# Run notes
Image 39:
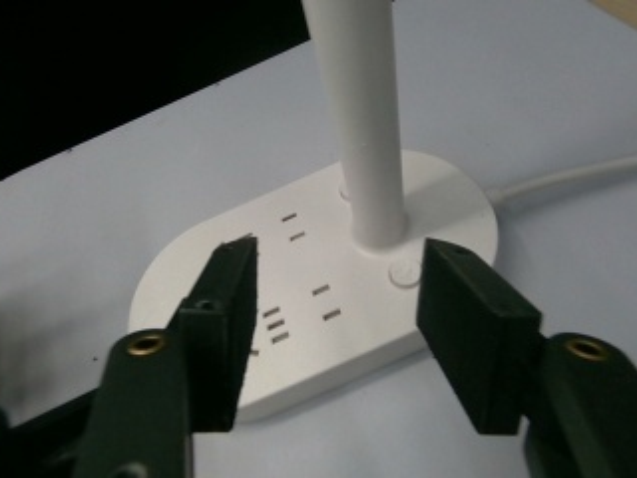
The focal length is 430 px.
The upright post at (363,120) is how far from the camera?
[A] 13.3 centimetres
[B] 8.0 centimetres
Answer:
A
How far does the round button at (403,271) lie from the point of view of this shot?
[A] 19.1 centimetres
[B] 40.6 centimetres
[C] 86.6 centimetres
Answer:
A
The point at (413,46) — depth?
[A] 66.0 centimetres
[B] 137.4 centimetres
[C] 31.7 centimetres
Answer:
C
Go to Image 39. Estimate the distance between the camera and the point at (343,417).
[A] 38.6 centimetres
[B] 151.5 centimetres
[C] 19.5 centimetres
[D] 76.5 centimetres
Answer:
C
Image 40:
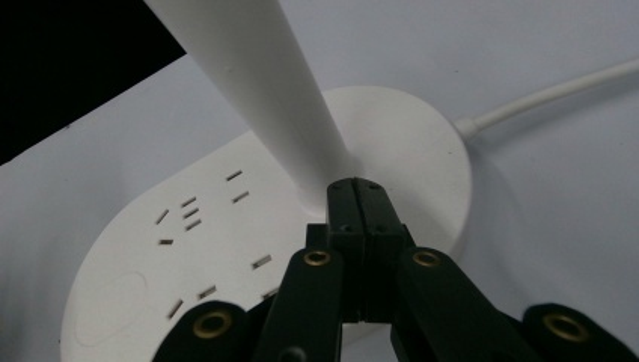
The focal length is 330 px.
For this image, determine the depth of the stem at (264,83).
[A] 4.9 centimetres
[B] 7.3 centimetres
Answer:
B
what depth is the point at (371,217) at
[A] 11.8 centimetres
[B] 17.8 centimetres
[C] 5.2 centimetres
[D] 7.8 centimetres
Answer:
D
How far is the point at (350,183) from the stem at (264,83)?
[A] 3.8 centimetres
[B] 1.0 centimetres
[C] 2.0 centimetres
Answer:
A
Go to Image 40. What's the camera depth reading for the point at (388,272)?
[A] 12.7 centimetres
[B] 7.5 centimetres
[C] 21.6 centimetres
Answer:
B
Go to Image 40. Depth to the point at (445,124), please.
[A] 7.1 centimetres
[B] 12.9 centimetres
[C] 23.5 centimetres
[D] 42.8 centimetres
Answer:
B
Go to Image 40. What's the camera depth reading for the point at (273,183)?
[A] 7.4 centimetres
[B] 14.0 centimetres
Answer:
B
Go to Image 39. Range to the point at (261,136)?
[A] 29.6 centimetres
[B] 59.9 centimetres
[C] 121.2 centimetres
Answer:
A
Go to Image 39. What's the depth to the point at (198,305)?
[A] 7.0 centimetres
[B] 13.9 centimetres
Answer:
A
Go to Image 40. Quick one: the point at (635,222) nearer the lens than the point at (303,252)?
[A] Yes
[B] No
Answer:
B
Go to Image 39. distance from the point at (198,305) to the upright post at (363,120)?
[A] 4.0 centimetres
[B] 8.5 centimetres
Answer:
B
